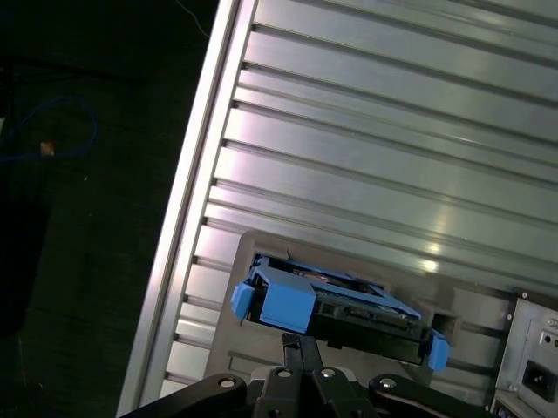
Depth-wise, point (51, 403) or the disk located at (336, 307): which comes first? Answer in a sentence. Measured from the camera, the closer of point (51, 403) and the disk located at (336, 307) is the disk located at (336, 307).
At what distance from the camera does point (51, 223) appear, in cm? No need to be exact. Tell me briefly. Point (51, 223) appears at a camera distance of 115 centimetres.
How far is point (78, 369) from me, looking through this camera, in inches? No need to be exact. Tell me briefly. Along the camera's viewing axis, point (78, 369) is 45 inches out.
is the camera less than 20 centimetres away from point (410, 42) No
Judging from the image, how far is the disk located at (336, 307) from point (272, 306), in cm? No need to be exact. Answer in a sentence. The distance of the disk located at (336, 307) from point (272, 306) is about 4 centimetres.
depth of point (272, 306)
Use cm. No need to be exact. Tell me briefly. Point (272, 306) has a depth from the camera of 18 centimetres.
